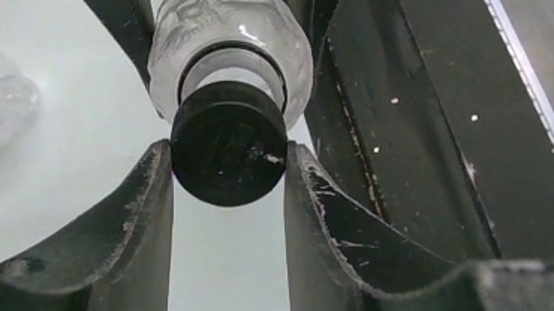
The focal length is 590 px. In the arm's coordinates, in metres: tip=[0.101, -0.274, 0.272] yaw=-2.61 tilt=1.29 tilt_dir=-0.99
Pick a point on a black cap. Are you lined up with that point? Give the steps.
Black cap: at (228, 136)
Spot straight below the gripper: (231, 157)
Error right in the picture ≈ 0.000 m
Error up in the picture ≈ 0.004 m
Picture right, in the arm's axes = (cos(yaw), sin(yaw)) = (cos(-2.61), sin(-2.61)) = (-0.862, -0.507)
Picture up, in the arm's axes = (-sin(yaw), cos(yaw)) = (0.507, -0.862)
Move = error right × picture right + error up × picture up = 0.000 × (-0.862, -0.507) + 0.004 × (0.507, -0.862) = (0.002, -0.003) m
Target = tip + move = (0.101, -0.274) + (0.002, -0.003) = (0.103, -0.277) m
Length of the move = √(0.002² + (-0.003)²) = 0.004 m
Lined up (within 0.02 m)? 0.004 < 0.02, so yes
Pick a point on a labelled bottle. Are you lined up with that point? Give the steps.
Labelled bottle: at (231, 62)
Spot straight below the gripper: (231, 157)
Error right in the picture ≈ -0.003 m
Error up in the picture ≈ 0.034 m
Picture right, in the arm's axes = (cos(yaw), sin(yaw)) = (cos(-2.61), sin(-2.61)) = (-0.862, -0.507)
Picture up, in the arm's axes = (-sin(yaw), cos(yaw)) = (0.507, -0.862)
Move = error right × picture right + error up × picture up = -0.003 × (-0.862, -0.507) + 0.034 × (0.507, -0.862) = (0.020, -0.028) m
Target = tip + move = (0.101, -0.274) + (0.020, -0.028) = (0.121, -0.302) m
Length of the move = √(0.020² + (-0.028)²) = 0.034 m
Lined up (within 0.02 m)? 0.034 ≥ 0.02, so no
